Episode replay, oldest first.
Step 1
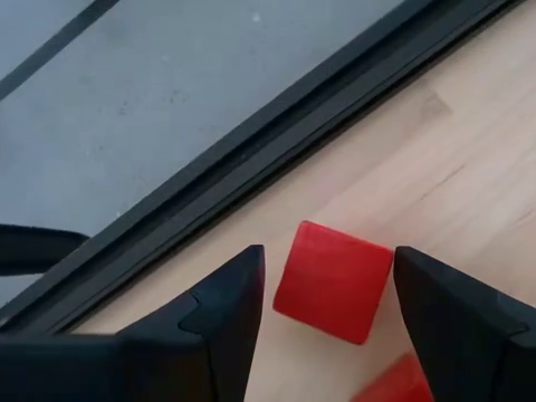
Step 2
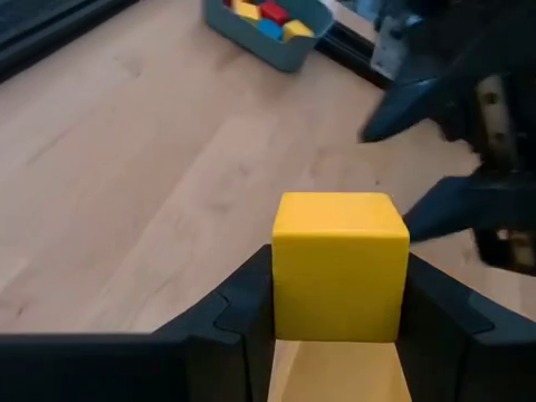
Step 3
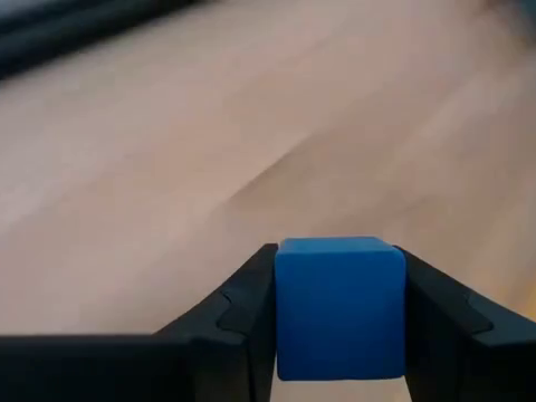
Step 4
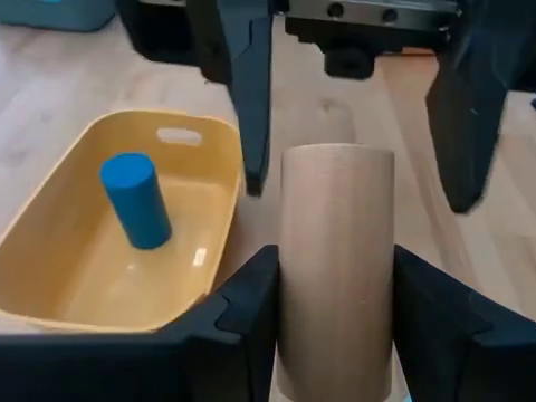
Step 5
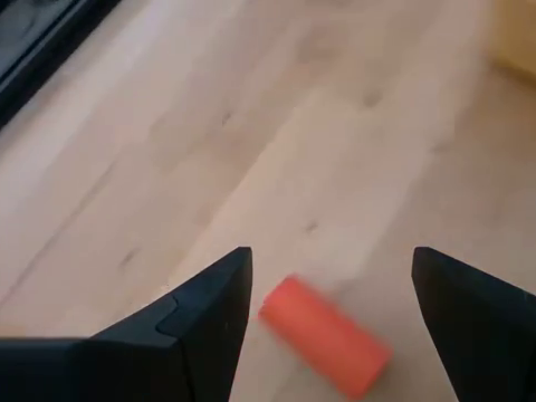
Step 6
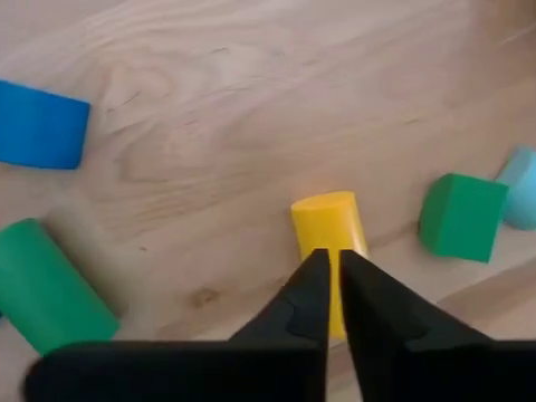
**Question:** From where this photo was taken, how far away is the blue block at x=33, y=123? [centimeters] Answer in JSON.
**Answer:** {"value_cm": 14.6}

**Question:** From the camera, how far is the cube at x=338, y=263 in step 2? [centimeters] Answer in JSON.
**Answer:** {"value_cm": 7.8}

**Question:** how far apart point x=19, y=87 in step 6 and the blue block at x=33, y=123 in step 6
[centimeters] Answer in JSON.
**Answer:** {"value_cm": 1.4}

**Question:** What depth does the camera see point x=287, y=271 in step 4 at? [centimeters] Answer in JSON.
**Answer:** {"value_cm": 8.8}

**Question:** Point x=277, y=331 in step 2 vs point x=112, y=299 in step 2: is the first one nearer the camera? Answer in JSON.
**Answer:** {"value": true}

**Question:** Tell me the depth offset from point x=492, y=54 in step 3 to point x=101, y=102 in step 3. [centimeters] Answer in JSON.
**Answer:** {"value_cm": -14.5}

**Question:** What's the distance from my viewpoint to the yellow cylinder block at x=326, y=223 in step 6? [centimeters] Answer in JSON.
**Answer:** {"value_cm": 15.0}

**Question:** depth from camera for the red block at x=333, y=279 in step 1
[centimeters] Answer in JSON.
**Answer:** {"value_cm": 10.2}

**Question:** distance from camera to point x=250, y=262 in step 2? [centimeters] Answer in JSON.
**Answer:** {"value_cm": 9.2}

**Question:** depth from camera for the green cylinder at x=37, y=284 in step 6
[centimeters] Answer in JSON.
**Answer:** {"value_cm": 14.9}

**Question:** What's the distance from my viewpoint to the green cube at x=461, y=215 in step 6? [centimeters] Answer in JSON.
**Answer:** {"value_cm": 15.7}

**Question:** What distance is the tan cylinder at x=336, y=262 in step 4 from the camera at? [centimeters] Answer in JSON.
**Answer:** {"value_cm": 8.1}

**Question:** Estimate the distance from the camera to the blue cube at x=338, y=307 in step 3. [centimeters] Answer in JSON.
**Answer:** {"value_cm": 8.1}

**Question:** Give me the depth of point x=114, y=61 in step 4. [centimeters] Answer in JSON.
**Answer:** {"value_cm": 41.7}

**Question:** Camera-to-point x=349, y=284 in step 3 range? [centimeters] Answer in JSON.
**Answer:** {"value_cm": 8.1}

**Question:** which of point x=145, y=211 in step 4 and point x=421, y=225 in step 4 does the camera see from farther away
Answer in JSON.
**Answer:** {"value": "point x=421, y=225 in step 4"}

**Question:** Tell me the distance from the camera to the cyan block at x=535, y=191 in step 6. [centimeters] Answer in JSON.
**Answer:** {"value_cm": 16.0}

